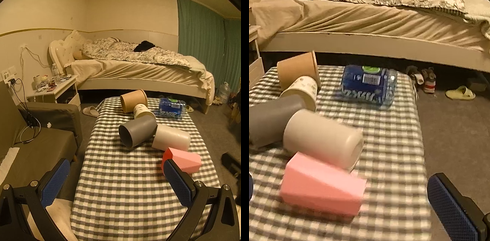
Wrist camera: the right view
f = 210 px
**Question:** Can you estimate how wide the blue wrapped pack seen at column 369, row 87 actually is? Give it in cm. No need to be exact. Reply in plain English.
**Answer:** It's about 7 centimeters across.

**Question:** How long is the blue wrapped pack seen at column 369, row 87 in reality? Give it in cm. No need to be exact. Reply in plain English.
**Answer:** Probably 11 centimeters.

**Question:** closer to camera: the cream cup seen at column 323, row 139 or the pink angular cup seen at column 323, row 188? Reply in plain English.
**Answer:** Closer: the pink angular cup

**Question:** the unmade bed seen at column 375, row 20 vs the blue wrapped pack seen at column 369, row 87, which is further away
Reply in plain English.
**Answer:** It would be the unmade bed.

